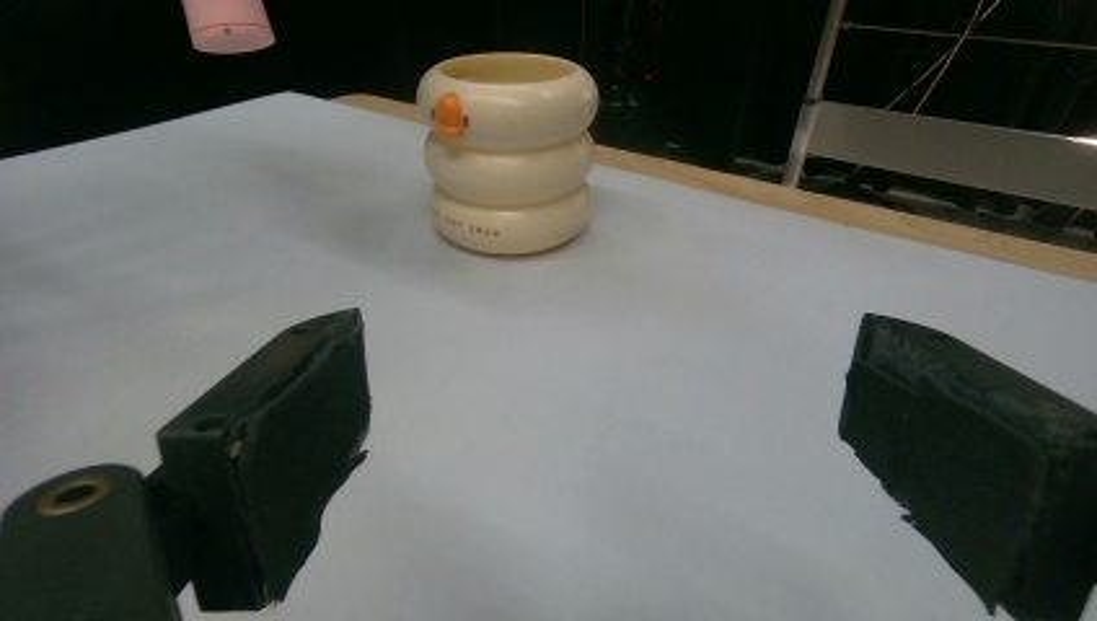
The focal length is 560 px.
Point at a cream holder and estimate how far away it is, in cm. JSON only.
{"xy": [508, 104], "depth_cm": 28.5}
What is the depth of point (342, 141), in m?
0.51
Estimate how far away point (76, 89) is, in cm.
65.7
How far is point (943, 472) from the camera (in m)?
0.07
